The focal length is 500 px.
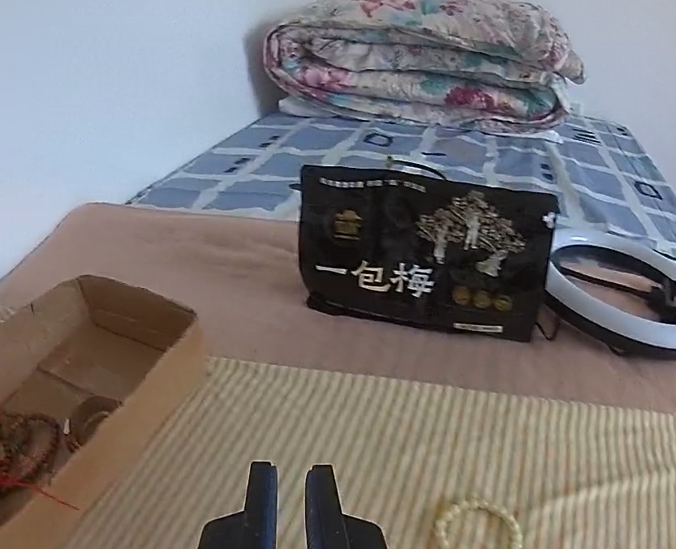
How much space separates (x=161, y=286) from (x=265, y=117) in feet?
2.67

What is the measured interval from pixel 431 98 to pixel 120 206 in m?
0.74

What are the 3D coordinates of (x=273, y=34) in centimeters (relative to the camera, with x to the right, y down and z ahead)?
(-13.7, -57.5, 108.6)

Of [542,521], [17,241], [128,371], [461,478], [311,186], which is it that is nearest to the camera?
[542,521]

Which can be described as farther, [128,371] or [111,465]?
[128,371]

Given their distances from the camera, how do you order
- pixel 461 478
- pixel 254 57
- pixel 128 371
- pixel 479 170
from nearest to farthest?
pixel 461 478 < pixel 128 371 < pixel 479 170 < pixel 254 57

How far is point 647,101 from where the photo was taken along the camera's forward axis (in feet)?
4.31

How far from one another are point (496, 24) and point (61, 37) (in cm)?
84.3

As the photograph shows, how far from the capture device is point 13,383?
15.28 inches

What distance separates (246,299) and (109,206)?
0.34 m

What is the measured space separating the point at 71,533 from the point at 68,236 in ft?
1.59

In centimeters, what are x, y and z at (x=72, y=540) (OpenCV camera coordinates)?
(-18.4, 18.3, 27.7)

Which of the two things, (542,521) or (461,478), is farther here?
(461,478)

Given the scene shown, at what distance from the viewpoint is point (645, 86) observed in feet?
4.24

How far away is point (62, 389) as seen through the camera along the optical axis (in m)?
0.39

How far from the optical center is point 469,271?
44.7 centimetres

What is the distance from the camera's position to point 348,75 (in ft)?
3.69

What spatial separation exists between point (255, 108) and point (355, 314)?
0.89 m

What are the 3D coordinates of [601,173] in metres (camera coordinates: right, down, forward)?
(0.567, -0.232, 0.955)

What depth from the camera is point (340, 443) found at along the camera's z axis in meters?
0.36

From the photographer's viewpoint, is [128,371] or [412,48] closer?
[128,371]

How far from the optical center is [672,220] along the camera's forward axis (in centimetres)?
77.0

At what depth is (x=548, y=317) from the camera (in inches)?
19.55
